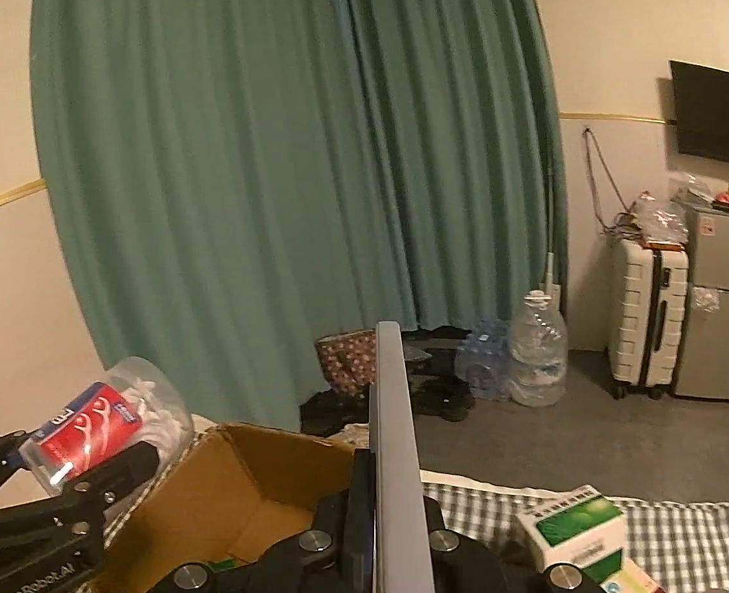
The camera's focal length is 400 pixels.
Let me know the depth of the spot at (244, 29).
Close to 115.1 cm.
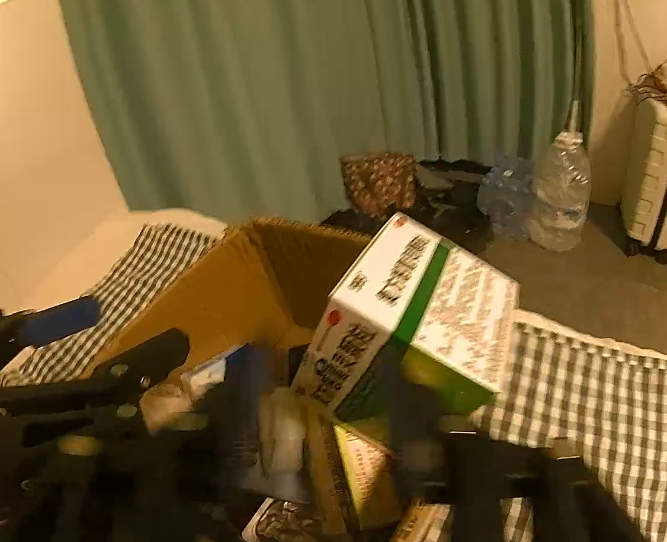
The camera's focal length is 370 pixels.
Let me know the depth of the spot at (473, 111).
Close to 165.1 cm.
